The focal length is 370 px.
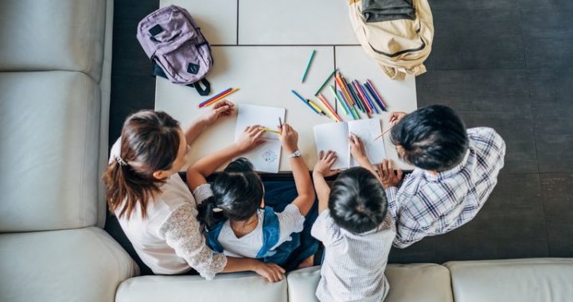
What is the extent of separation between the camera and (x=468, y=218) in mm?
1370

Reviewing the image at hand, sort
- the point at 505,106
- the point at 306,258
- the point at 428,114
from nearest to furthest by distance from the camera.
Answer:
the point at 428,114 < the point at 306,258 < the point at 505,106

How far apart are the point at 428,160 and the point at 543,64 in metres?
1.53

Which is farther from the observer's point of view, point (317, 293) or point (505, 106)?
point (505, 106)

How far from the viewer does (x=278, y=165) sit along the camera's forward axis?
151 centimetres

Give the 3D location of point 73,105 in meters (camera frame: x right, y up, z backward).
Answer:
(-0.92, 0.20, -1.58)

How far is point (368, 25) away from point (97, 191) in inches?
55.5

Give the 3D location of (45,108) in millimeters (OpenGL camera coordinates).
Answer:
(-1011, 179, -1535)

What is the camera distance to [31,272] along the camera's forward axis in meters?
1.35

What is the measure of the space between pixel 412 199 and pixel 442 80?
3.44 ft

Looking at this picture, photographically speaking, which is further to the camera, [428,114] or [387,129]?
[387,129]

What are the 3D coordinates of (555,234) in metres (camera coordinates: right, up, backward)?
(1.45, -0.45, -1.97)

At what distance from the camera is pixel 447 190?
1.24 meters

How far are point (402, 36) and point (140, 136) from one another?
3.62 feet

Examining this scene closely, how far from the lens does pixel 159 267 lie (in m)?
1.51

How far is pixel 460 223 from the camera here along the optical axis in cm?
139

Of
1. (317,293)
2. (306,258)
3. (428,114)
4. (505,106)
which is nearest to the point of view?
(428,114)

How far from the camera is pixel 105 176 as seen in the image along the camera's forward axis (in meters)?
1.21

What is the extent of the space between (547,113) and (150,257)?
7.26 ft

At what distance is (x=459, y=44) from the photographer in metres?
2.13

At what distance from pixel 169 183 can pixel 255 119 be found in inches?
16.8

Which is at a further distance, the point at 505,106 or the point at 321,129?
the point at 505,106

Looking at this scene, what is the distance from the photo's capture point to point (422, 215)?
4.24ft
